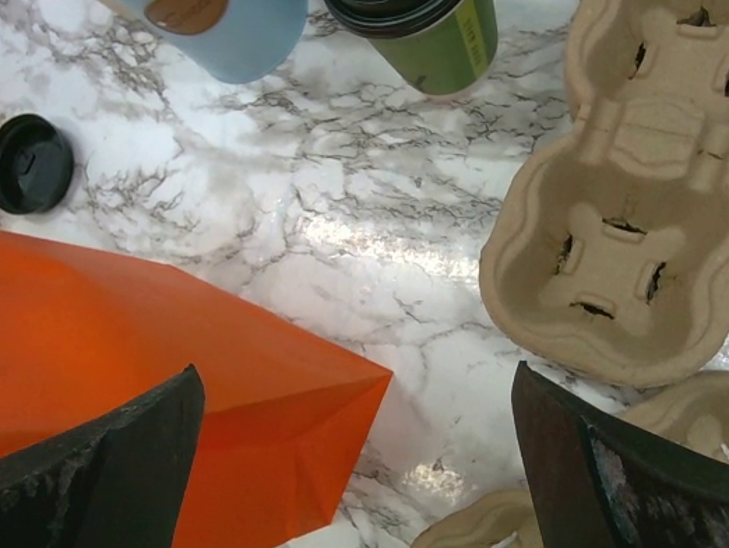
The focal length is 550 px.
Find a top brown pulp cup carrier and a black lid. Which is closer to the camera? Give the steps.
Top brown pulp cup carrier: pixel (620, 253), depth ~ 27.4 cm
Black lid: pixel (28, 174), depth ~ 50.7 cm
Compare the depths: 27.4 < 50.7
Closer: top brown pulp cup carrier
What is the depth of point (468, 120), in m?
0.358
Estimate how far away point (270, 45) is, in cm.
40.2
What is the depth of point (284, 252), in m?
0.400
